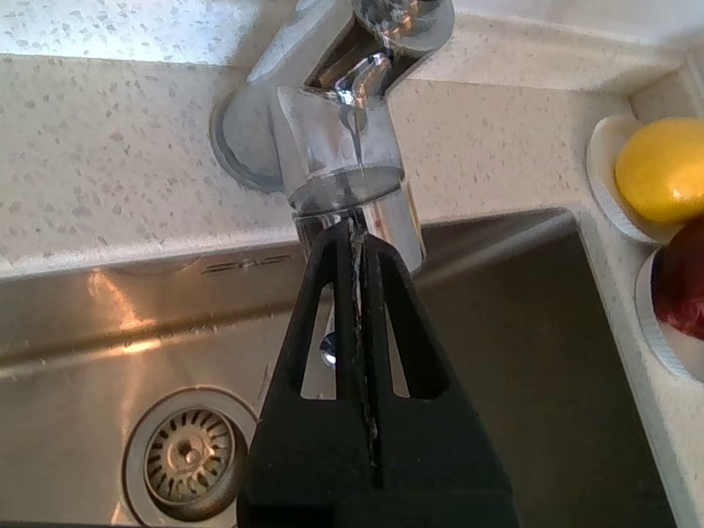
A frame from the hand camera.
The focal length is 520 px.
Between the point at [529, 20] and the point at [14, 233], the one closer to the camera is the point at [14, 233].
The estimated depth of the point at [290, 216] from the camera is 0.255 meters.
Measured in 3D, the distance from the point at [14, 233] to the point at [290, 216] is 0.120 meters.
